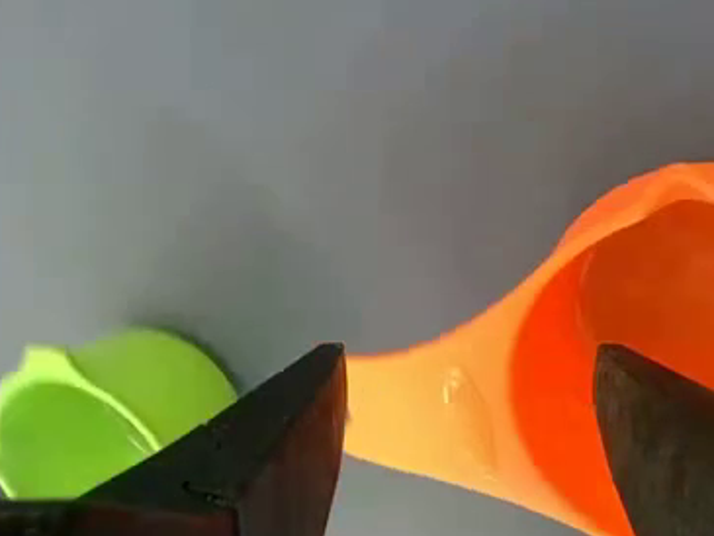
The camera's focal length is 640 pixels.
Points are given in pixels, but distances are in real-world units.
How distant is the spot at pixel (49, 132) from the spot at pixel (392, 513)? That's roughly 18.4 cm.
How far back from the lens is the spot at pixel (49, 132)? About 23.6 cm.
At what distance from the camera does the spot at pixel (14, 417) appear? Maybe 22.3 cm.
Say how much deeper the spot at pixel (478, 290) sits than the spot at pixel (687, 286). Close to 2.9 cm.
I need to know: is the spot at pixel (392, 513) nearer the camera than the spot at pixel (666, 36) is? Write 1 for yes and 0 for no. 0
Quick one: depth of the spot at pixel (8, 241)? Maybe 26.5 cm.
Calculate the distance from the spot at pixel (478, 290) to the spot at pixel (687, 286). Somewhere around 5.8 cm.
